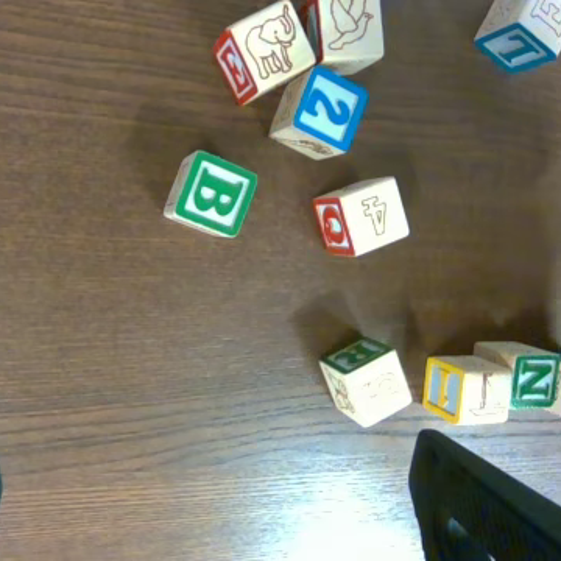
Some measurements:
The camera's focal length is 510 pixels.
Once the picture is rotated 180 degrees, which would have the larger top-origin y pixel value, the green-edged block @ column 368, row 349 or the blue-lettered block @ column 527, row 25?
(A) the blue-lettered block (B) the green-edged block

A

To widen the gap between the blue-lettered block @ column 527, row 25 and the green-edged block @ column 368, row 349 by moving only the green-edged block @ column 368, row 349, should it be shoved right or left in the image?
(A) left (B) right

A

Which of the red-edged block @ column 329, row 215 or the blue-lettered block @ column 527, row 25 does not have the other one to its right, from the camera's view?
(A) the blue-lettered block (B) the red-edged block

A

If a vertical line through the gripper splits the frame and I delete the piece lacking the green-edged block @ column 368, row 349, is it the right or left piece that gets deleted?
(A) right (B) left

B

